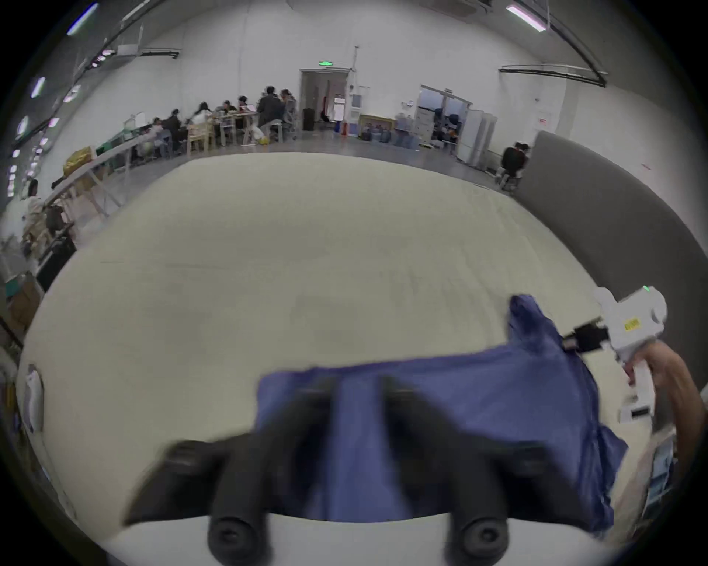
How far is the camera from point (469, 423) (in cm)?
14.4

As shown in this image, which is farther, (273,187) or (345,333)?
(273,187)

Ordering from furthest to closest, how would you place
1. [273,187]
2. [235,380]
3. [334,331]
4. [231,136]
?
1. [231,136]
2. [273,187]
3. [334,331]
4. [235,380]

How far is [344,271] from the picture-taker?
0.323 meters

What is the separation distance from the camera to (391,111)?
4.704 meters

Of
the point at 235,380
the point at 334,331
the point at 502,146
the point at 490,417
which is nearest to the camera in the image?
the point at 490,417

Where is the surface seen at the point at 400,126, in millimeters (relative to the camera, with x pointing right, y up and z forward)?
(1300, 4421, 4736)

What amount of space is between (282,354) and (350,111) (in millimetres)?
6654

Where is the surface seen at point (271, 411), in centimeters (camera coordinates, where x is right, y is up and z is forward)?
(-7.6, -11.7, 16.1)

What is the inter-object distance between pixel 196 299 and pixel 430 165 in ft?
16.020

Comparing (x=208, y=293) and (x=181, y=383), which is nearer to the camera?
(x=181, y=383)

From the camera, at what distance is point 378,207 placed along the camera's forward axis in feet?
1.657

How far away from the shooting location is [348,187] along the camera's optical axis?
58.6cm

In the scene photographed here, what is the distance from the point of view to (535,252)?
1.639 ft

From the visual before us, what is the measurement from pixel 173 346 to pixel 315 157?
935 mm

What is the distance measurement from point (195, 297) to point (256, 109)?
190.28 inches

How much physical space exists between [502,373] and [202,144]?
5.802 meters

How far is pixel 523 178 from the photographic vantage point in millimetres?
878

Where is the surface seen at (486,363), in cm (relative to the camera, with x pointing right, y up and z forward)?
(17.0, -10.3, 22.4)

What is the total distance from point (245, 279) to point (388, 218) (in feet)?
1.098

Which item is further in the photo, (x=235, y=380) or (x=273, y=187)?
(x=273, y=187)

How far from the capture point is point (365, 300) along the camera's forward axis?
288 millimetres

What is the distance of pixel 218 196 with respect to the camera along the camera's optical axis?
1.601ft
